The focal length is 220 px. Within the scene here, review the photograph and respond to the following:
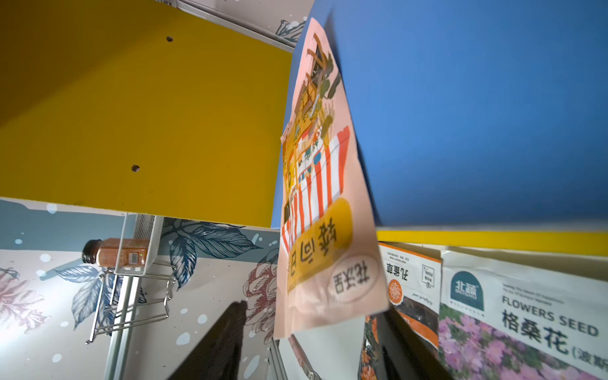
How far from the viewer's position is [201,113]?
22.8 cm

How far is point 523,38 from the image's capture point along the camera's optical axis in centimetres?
4.3

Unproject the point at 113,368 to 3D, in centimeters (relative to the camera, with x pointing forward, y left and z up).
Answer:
(52.3, 43.1, -37.6)

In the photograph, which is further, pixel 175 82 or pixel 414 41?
pixel 175 82

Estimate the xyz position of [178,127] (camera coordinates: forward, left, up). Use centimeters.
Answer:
(21.9, 12.2, 5.7)

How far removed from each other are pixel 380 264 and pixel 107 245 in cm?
55.5

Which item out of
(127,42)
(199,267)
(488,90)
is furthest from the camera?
(199,267)

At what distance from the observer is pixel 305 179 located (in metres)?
0.136

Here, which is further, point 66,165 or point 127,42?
point 127,42

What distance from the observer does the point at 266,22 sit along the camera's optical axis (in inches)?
21.16

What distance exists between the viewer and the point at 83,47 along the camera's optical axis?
7.89 inches

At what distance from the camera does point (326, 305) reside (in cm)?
9.2

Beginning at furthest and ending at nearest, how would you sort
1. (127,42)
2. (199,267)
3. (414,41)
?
(199,267), (127,42), (414,41)

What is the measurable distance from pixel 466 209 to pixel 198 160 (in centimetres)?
22.4

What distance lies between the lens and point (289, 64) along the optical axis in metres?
0.272

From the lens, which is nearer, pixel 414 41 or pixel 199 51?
pixel 414 41

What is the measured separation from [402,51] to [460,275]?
6.94 inches

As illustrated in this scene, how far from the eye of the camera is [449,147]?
0.055m

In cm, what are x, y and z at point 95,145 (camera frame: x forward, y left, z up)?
(19.5, 17.9, 3.6)

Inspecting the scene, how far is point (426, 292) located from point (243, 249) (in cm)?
50.8

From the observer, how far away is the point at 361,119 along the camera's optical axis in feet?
0.316

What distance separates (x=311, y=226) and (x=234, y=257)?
22.20 inches

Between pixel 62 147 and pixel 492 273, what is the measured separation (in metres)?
0.346
